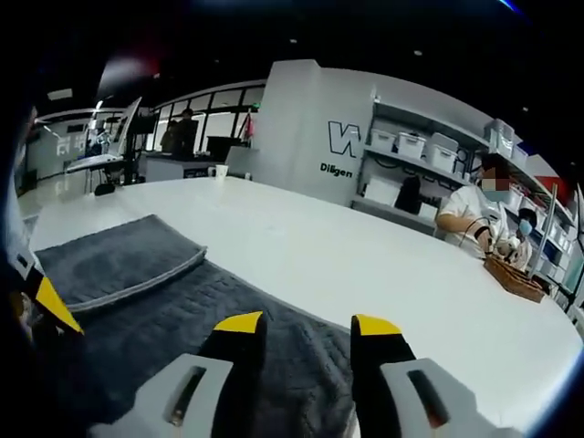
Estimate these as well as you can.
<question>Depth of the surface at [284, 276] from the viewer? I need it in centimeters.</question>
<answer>29.5 cm</answer>
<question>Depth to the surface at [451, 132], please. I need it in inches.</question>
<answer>61.0 in</answer>
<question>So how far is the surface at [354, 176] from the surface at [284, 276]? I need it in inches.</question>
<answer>98.4 in</answer>
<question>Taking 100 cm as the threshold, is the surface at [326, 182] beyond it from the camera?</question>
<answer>Yep</answer>
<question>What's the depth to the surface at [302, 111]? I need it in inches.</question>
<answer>94.4 in</answer>
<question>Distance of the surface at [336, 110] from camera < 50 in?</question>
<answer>Nope</answer>
